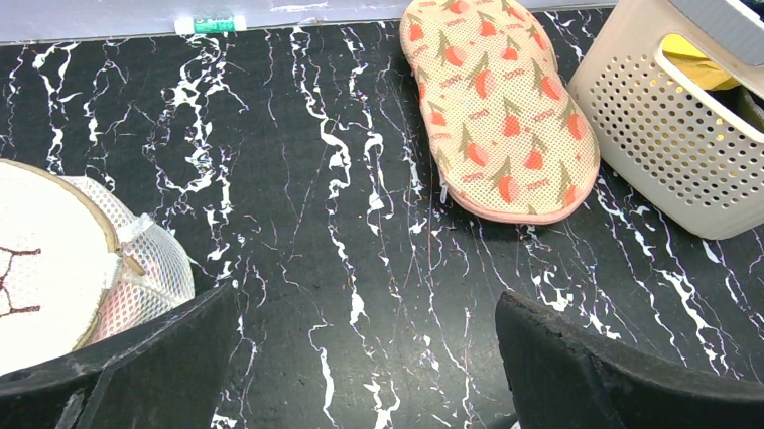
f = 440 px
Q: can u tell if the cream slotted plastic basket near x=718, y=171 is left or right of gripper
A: right
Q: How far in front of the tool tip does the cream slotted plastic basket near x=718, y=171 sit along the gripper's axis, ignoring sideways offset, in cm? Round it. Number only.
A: 21
